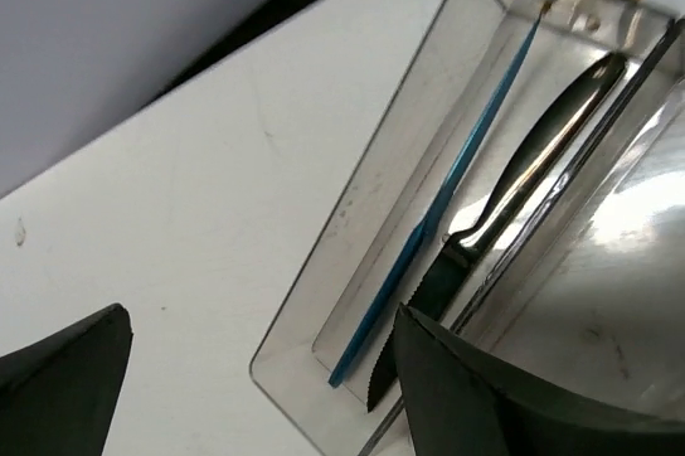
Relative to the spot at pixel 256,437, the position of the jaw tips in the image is higher.
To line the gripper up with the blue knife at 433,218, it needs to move 9 cm to the right.
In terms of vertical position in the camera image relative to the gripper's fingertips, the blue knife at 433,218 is further up.
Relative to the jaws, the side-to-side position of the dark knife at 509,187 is 12 cm to the right.
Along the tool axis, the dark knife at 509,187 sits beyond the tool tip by 10 cm.
